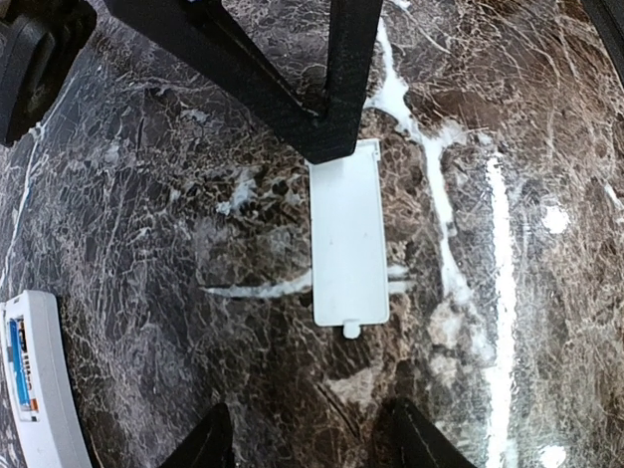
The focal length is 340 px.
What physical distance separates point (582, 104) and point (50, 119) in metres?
0.294

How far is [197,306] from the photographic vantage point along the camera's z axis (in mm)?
118

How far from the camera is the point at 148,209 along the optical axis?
133 mm

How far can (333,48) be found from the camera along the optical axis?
0.250 feet

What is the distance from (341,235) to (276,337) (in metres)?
0.040

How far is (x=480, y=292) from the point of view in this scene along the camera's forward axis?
0.099 meters

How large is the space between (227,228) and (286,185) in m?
0.027

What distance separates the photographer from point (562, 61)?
0.354 feet

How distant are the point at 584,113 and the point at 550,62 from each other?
0.088 feet

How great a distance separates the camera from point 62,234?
0.144m

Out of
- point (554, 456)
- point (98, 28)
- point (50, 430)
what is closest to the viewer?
point (554, 456)

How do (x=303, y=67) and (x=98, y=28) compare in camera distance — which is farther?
(x=98, y=28)

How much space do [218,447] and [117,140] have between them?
14.5cm

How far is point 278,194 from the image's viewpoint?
0.121 metres

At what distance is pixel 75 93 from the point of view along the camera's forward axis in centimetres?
17.1

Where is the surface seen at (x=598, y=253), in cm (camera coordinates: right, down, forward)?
(10.1, 0.6, 9.1)

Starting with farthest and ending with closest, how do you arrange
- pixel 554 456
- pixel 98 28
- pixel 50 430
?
1. pixel 98 28
2. pixel 50 430
3. pixel 554 456

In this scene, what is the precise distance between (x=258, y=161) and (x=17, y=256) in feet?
0.538

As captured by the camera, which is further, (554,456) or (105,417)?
(105,417)

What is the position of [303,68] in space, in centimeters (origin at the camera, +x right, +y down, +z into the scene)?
(-0.4, -7.0, 13.2)

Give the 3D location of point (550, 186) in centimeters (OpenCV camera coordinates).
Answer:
(8.5, -1.7, 10.0)

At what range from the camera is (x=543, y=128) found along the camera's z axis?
104 millimetres
